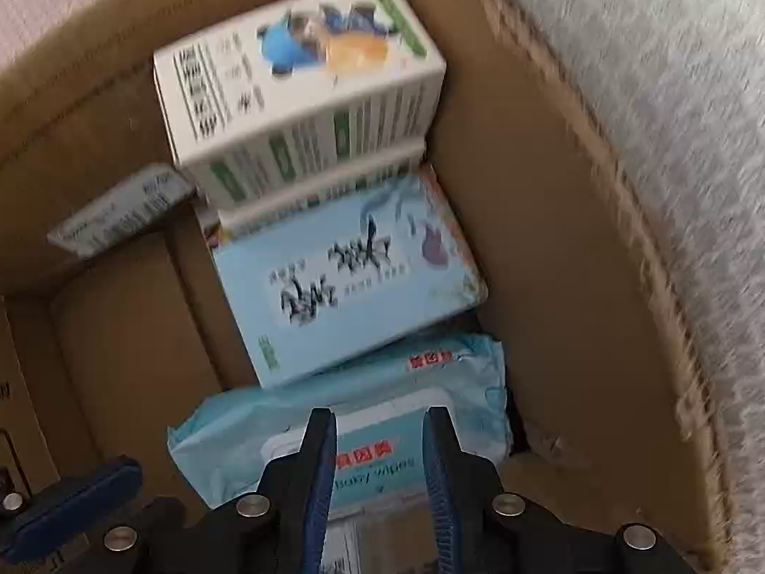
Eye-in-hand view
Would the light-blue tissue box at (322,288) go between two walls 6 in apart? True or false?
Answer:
True
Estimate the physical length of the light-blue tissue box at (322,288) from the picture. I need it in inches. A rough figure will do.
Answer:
4
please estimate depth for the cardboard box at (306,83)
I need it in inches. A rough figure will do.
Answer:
5
